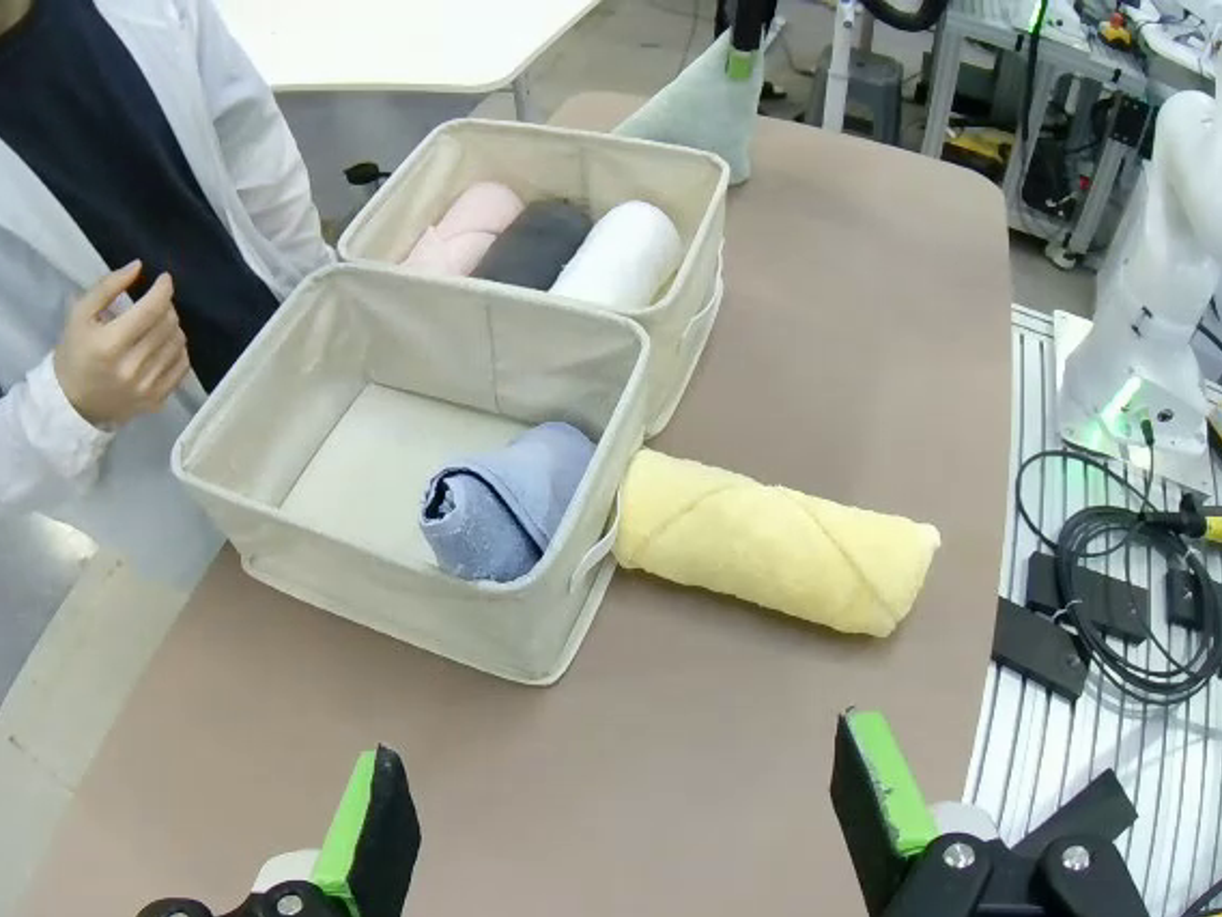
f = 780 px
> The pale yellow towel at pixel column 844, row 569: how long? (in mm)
208mm
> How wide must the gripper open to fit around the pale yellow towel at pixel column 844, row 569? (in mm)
80mm
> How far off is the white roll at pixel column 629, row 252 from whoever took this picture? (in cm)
64.3cm
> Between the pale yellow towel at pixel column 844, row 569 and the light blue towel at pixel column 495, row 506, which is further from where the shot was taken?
the pale yellow towel
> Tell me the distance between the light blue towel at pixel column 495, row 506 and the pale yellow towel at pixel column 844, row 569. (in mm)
233mm
